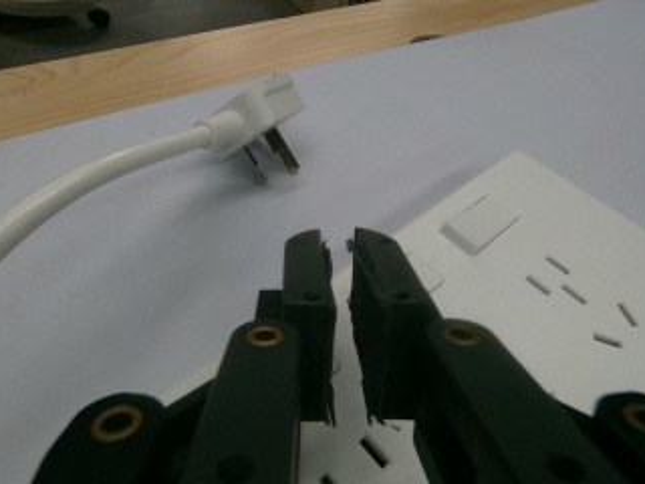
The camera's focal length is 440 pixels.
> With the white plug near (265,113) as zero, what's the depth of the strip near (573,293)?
Just about -2.2 centimeters.
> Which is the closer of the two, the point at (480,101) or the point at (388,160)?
The point at (388,160) sits closer.
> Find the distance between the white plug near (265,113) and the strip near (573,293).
Straight line: 11.9 centimeters.
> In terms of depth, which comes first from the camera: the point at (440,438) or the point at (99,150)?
The closer one is the point at (440,438).
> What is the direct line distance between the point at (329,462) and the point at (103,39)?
They're about 165.1 centimeters apart.
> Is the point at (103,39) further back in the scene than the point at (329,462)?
Yes
